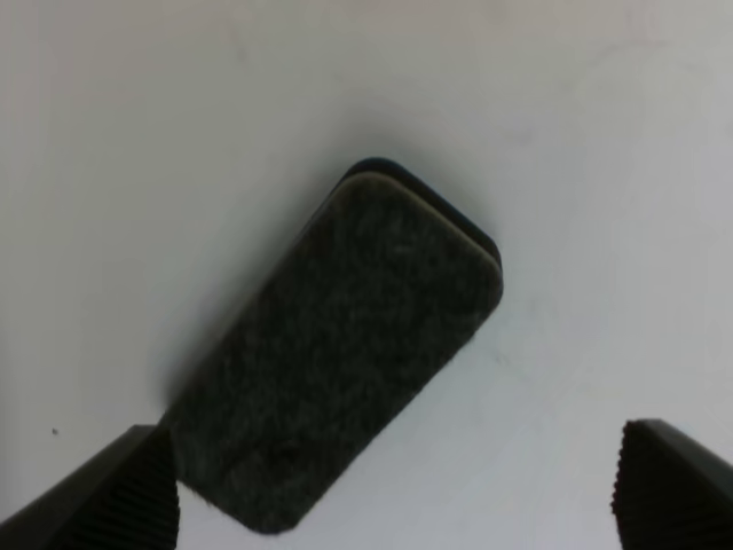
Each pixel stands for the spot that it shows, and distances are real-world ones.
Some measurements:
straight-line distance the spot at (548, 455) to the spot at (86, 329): 5 inches.
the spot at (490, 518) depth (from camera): 8 inches.
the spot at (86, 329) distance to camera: 8 inches.
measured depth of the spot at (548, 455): 8 inches.
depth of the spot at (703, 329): 7 inches.
